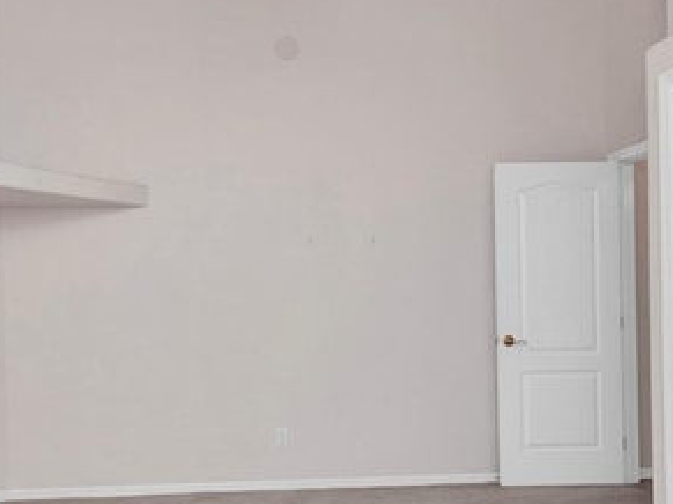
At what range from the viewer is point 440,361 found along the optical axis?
5.04 meters

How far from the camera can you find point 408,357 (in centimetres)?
500

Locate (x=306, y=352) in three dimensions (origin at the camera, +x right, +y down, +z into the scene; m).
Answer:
(-0.22, 0.68, 4.85)

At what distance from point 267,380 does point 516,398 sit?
5.46ft

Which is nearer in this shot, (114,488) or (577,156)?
(114,488)

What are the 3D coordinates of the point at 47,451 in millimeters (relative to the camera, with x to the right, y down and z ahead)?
(-1887, 1309, 4439)

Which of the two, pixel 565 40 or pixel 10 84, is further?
pixel 565 40

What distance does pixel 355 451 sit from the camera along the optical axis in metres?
4.88

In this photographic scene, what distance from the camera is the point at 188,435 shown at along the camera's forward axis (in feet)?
15.3

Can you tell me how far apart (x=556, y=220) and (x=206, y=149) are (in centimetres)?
237

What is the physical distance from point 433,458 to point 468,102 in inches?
96.1

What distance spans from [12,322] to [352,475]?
8.14ft

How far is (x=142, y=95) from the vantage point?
4725 mm

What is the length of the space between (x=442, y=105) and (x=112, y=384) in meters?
2.93

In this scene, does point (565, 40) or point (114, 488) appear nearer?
point (114, 488)

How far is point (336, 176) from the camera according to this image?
4.98 meters

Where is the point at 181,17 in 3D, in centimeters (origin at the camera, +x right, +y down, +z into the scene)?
(-105, -156, 480)

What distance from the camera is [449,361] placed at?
5.06 metres

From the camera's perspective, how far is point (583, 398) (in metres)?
5.06

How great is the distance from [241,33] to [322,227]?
1.41m

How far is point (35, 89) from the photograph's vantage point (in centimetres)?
457
